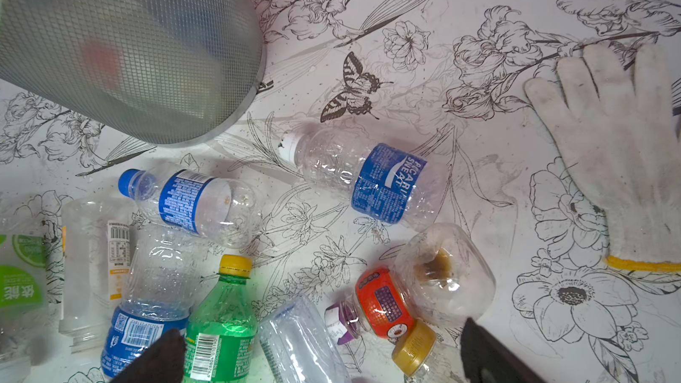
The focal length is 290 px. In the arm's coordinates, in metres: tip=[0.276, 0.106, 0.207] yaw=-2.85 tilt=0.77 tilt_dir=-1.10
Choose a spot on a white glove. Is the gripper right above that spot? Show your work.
White glove: pixel (641, 173)
Where the gripper would land: (357, 302)
Gap right in the image ≈ 0.270 m
Gap up in the image ≈ 0.110 m
Image right, in the arm's axes = (cos(yaw), sin(yaw)) = (cos(-2.85), sin(-2.85)) = (-0.958, -0.287)
Image up, in the arm's axes = (-sin(yaw), cos(yaw)) = (0.287, -0.958)
Move = gap right × image right + gap up × image up = 0.270 × (-0.958, -0.287) + 0.110 × (0.287, -0.958) = (-0.227, -0.183) m
Target = tip + move = (0.276, 0.106) + (-0.227, -0.183) = (0.049, -0.077) m
Length of the move = √((-0.227)² + (-0.183)²) = 0.292 m
Lined up (within 0.02 m)? 0.292 ≥ 0.02, so no
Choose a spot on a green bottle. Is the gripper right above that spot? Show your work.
Green bottle: pixel (221, 330)
Where the gripper would land: (357, 302)
Gap right in the image ≈ -0.114 m
Gap up in the image ≈ -0.021 m
Image right, in the arm's axes = (cos(yaw), sin(yaw)) = (cos(-2.85), sin(-2.85)) = (-0.958, -0.287)
Image up, in the arm's axes = (-sin(yaw), cos(yaw)) = (0.287, -0.958)
Move = gap right × image right + gap up × image up = -0.114 × (-0.958, -0.287) + (-0.021) × (0.287, -0.958) = (0.103, 0.053) m
Target = tip + move = (0.276, 0.106) + (0.103, 0.053) = (0.379, 0.159) m
Length of the move = √(0.103² + 0.053²) = 0.116 m
Lined up (within 0.02 m)? 0.116 ≥ 0.02, so no
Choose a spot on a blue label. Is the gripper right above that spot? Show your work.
Blue label: pixel (390, 169)
Where the gripper would land: (357, 302)
Gap right in the image ≈ 0.034 m
Gap up in the image ≈ 0.103 m
Image right, in the arm's axes = (cos(yaw), sin(yaw)) = (cos(-2.85), sin(-2.85)) = (-0.958, -0.287)
Image up, in the arm's axes = (-sin(yaw), cos(yaw)) = (0.287, -0.958)
Move = gap right × image right + gap up × image up = 0.034 × (-0.958, -0.287) + 0.103 × (0.287, -0.958) = (-0.003, -0.108) m
Target = tip + move = (0.276, 0.106) + (-0.003, -0.108) = (0.273, -0.002) m
Length of the move = √((-0.003)² + (-0.108)²) = 0.108 m
Lined up (within 0.02 m)? 0.108 ≥ 0.02, so no
